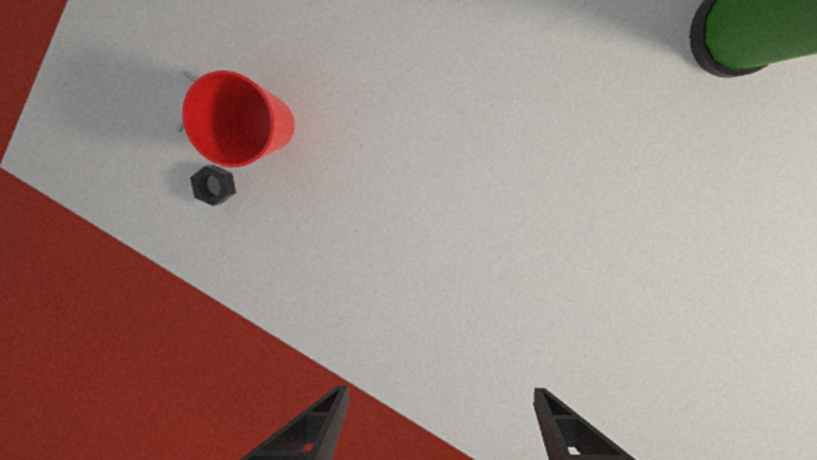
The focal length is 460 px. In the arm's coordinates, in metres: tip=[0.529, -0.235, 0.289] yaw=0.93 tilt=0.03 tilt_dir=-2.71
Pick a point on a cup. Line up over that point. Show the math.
Cup: at (235, 120)
Going straight down, the gripper lands at: (450, 211)
Offset right in the image ≈ -0.229 m
Offset up in the image ≈ 0.098 m
Image right, in the arm's axes = (cos(yaw), sin(yaw)) = (cos(0.93), sin(0.93)) = (0.598, 0.802)
Image up, in the arm's axes = (-sin(yaw), cos(yaw)) = (-0.802, 0.598)
Move = offset right × image right + offset up × image up = -0.229 × (0.598, 0.802) + 0.098 × (-0.802, 0.598) = (-0.216, -0.125) m
Goal = tip + move = (0.529, -0.235) + (-0.216, -0.125) = (0.313, -0.360) m
Length of the move = √((-0.216)² + (-0.125)²) = 0.250 m
Lined up before moving (within 0.02 m)? 0.250 ≥ 0.02, so no
